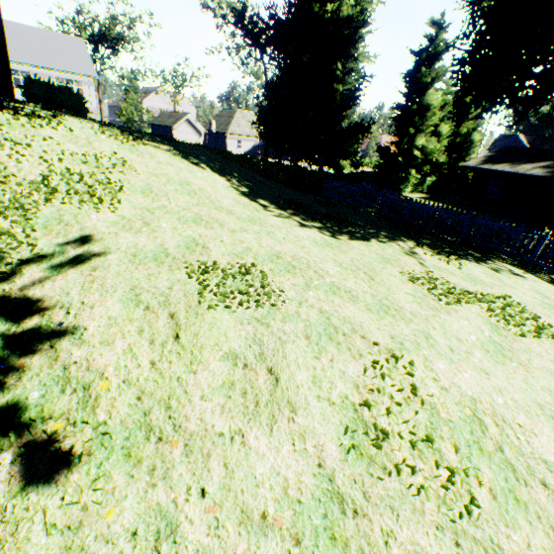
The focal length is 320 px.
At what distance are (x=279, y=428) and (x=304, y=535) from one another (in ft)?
2.93

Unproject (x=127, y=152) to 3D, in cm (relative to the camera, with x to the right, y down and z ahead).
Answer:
(-408, -338, 886)

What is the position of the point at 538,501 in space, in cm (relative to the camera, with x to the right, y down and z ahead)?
(291, 249, 338)

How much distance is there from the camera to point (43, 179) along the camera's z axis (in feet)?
20.3

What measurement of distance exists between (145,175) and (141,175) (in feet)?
0.35

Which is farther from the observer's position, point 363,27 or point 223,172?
point 363,27

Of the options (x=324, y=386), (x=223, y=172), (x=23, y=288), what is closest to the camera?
(x=324, y=386)

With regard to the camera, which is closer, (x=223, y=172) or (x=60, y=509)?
(x=60, y=509)

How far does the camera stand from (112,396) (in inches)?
126

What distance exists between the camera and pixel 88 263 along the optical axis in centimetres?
462

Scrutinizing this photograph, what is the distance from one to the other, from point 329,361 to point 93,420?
2.55 m

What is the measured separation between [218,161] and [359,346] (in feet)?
33.6

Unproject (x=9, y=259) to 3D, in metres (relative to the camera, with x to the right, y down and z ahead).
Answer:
(-3.73, -0.24, 4.56)

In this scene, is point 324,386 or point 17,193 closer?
point 324,386

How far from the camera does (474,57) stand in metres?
22.6

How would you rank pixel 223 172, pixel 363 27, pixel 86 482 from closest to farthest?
pixel 86 482
pixel 223 172
pixel 363 27

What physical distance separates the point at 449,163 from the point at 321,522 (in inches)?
1877

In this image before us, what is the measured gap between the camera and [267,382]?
11.5 feet

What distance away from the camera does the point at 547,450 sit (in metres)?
3.76

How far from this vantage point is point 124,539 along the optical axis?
240 cm

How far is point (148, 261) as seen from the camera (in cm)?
490

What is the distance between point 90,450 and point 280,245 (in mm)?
4807

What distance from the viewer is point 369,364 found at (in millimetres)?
3942
